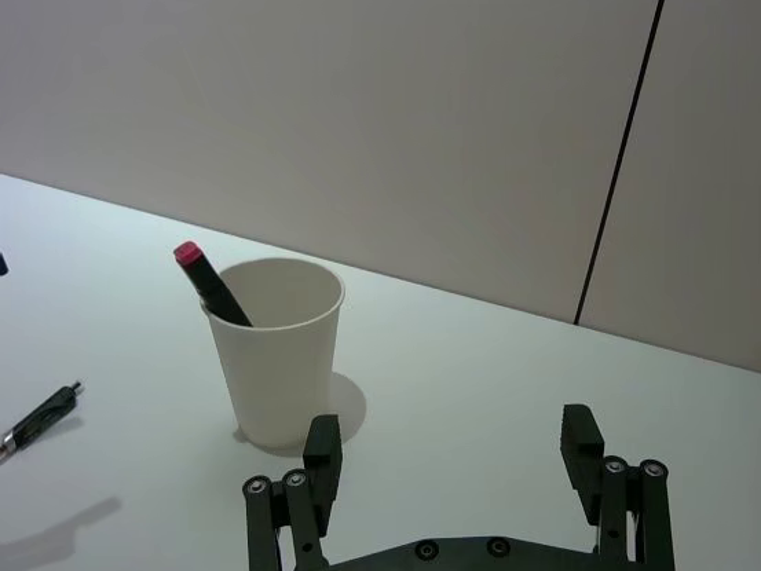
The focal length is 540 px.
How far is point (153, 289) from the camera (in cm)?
53.2
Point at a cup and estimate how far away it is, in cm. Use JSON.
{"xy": [274, 363], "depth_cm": 33.0}
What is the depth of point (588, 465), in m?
0.154
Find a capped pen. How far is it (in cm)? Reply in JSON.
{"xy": [207, 284], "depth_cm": 31.2}
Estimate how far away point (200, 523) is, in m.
0.334
